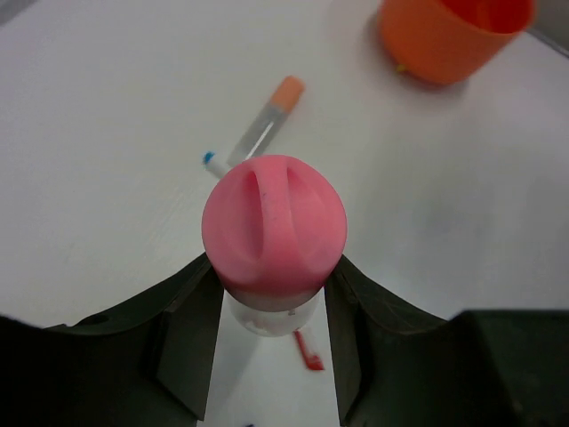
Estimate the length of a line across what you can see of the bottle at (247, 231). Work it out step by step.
Real span: about 4.1 cm
Edge pixels: (203, 210), (330, 272)
Span in pixels = sqrt((330 - 203)^2 + (272 - 210)^2) = 141 px
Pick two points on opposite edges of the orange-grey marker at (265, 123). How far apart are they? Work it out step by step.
Real span: about 2.3 cm
Edge pixels: (257, 117), (276, 131)
Span in pixels = sqrt((276 - 257)^2 + (131 - 117)^2) = 24 px
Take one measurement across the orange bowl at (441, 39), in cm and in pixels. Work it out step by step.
Real span: about 12.9 cm
Edge pixels: (383, 42), (508, 42)
Span in pixels = 508 - 383 = 125 px
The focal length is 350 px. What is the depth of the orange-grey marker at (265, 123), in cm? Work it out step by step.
Depth = focal length * real span / span in pixels = 350 * 2.3 / 24 = 33.5 cm
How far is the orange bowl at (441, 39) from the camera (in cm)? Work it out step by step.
Depth = focal length * real span / span in pixels = 350 * 12.9 / 125 = 36.1 cm
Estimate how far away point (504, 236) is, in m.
0.369
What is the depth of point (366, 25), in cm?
41.6
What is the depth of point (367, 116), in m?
0.371
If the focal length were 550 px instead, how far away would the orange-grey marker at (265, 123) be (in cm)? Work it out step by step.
Depth = focal length * real span / span in pixels = 550 * 2.3 / 24 = 52.7 cm
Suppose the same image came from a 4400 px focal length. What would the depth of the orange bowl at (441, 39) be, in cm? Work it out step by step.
Depth = focal length * real span / span in pixels = 4400 * 12.9 / 125 = 454.1 cm
